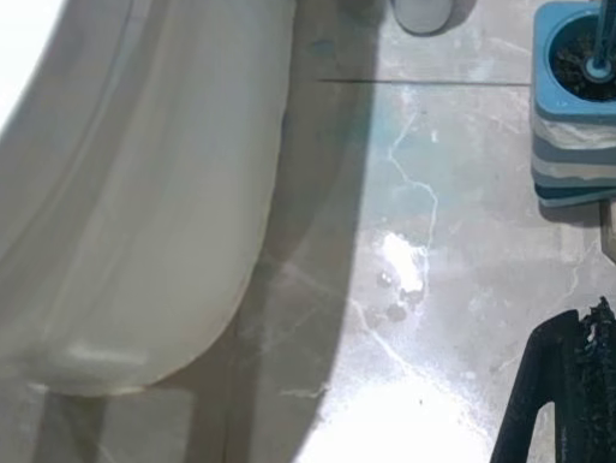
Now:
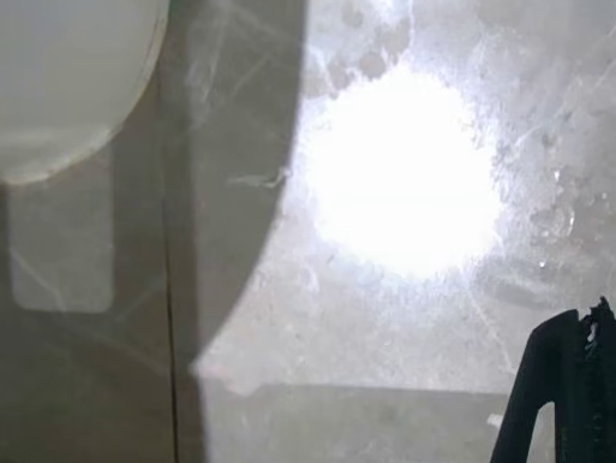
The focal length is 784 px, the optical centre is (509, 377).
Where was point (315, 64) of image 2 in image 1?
[354, 311]
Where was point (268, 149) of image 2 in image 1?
[314, 370]
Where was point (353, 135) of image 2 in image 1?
[380, 360]
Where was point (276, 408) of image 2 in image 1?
out of view
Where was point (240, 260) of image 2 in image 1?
[283, 453]
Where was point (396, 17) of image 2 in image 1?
[416, 281]
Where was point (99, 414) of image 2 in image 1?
out of view
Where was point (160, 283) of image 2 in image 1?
out of view
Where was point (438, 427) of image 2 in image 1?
out of view
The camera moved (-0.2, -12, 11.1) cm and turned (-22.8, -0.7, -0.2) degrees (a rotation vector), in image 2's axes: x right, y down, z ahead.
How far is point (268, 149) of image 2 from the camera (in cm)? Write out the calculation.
In image 1: (314, 370)
Lens distortion: small
Without the rotation = (314, 370) rotated by (22.8, 0.7, 0.2) degrees = (308, 39)
Disparity in y = 39 - 149 = -110 px
Pixels from centre = 39 - 377 = -338 px
Depth = (focal length · move down - pixels from centre · move ahead) / disparity = (784 · (-12) - (-338) · 11.1) / (-110) = (-9408 - (-3751.8)) / (-110) = -5656.2 / (-110) = 51.4 cm
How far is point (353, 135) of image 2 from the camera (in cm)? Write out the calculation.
In image 1: (380, 360)
Lens distortion: small
Without the rotation = (380, 360) rotated by (22.8, 0.7, 0.2) degrees = (379, 27)
Disparity in y = 27 - 135 = -108 px
Pixels from centre = 27 - 377 = -350 px
Depth = (focal length · move down - pixels from centre · move ahead) / disparity = (784 · (-12) - (-350) · 11.1) / (-108) = (-9408 - (-3885)) / (-108) = -5523 / (-108) = 51.1 cm
